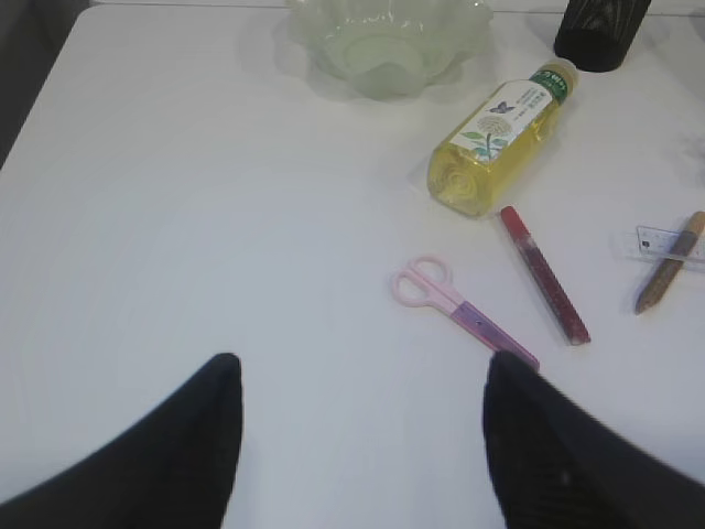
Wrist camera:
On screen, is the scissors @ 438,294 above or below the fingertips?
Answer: In the image, the scissors @ 438,294 is above the fingertips.
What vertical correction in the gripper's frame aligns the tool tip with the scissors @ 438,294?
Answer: You'd move 10.9 cm down.
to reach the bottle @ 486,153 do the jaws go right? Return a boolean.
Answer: True
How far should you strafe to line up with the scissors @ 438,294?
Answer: 6.1 cm to the right, roughly.
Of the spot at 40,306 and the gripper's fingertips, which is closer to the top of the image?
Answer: The spot at 40,306 is closer to the top edge than the gripper's fingertips.
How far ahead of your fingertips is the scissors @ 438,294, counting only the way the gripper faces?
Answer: 27.1 cm in the pointing direction.
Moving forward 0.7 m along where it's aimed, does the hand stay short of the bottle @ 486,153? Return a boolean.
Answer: False
